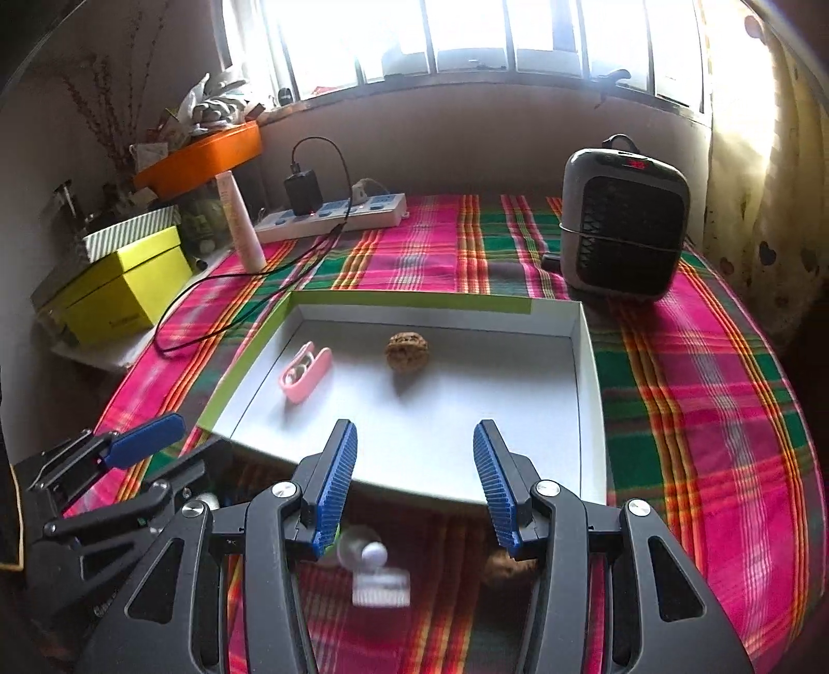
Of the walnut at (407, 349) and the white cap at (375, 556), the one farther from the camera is the walnut.
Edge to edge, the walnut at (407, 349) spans 3 centimeters.
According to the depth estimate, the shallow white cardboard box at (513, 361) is 22 centimeters from the camera.
